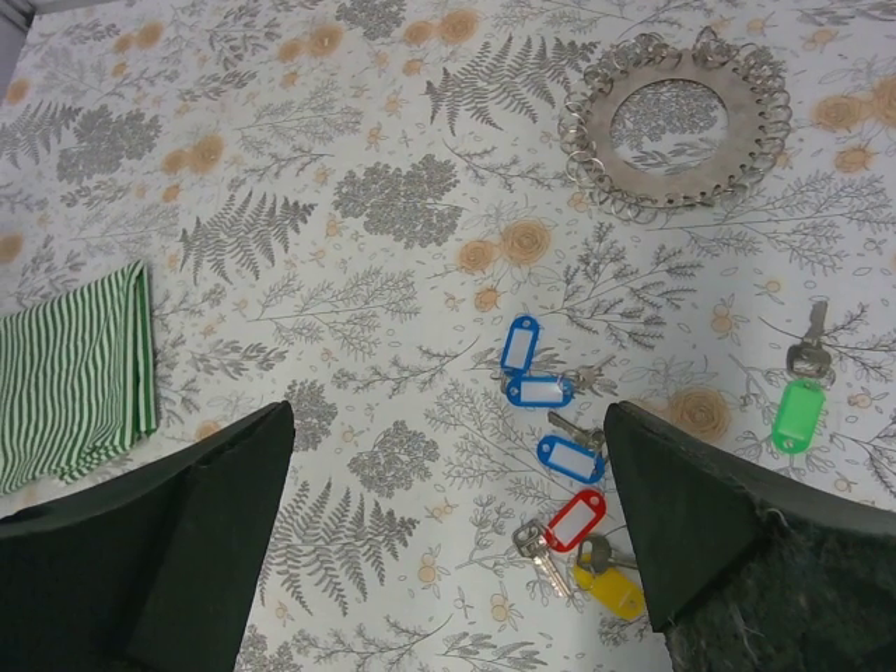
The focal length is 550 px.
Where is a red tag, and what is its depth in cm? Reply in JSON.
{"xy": [577, 518], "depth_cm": 36.9}
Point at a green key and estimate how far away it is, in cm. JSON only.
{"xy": [801, 406], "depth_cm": 34.7}
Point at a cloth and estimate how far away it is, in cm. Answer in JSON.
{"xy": [76, 353], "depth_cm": 54.5}
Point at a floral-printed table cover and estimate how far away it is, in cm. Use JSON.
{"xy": [331, 174], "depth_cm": 51.5}
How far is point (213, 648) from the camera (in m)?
0.099
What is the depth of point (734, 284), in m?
0.381
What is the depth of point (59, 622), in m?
0.063
